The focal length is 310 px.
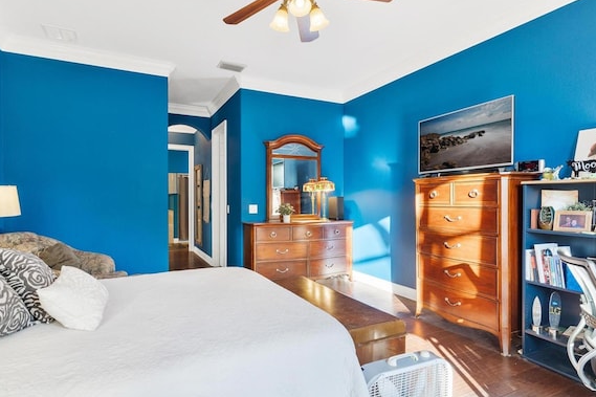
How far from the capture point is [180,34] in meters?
2.97

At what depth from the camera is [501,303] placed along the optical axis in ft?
7.87

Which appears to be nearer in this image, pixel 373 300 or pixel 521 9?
pixel 521 9

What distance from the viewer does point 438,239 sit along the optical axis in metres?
2.89

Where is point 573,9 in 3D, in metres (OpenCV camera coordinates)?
(2.04, -1.40, 2.39)

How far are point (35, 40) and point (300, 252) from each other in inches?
143

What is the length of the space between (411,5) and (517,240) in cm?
208

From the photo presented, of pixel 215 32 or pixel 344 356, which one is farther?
pixel 215 32

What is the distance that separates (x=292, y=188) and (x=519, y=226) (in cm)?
266

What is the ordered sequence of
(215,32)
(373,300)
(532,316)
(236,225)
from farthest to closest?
1. (236,225)
2. (373,300)
3. (215,32)
4. (532,316)

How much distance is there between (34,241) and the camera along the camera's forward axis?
2632mm

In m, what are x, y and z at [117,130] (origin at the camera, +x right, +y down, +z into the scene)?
(-2.07, -0.78, 3.42)

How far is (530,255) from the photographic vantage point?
7.63ft

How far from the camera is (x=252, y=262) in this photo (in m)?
3.72

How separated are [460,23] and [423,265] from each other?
2.28 meters

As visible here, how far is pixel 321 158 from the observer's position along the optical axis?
15.0 feet

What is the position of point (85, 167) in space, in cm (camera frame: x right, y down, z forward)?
(-234, -34, 326)

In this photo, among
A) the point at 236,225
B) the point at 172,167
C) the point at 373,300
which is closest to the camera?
the point at 373,300

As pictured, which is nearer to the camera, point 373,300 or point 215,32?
point 215,32

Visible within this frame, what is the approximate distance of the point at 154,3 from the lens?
248cm

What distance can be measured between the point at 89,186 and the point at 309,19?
2881 millimetres

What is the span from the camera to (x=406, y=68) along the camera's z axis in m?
3.72

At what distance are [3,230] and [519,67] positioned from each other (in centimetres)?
496
